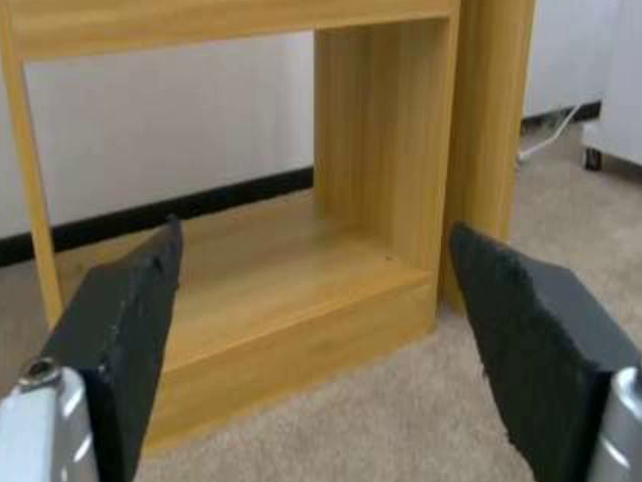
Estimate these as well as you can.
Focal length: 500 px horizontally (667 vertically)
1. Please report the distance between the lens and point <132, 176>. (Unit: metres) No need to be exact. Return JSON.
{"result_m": 1.17}
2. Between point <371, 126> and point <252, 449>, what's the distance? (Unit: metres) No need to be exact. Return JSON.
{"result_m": 0.48}
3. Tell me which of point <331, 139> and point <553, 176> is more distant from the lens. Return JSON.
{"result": "point <553, 176>"}
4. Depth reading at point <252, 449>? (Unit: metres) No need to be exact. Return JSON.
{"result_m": 0.65}
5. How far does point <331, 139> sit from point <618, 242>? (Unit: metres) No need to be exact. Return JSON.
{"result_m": 0.68}
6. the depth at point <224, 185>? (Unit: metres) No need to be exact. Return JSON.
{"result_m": 1.30}
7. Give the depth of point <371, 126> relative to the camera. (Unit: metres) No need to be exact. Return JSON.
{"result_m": 0.91}
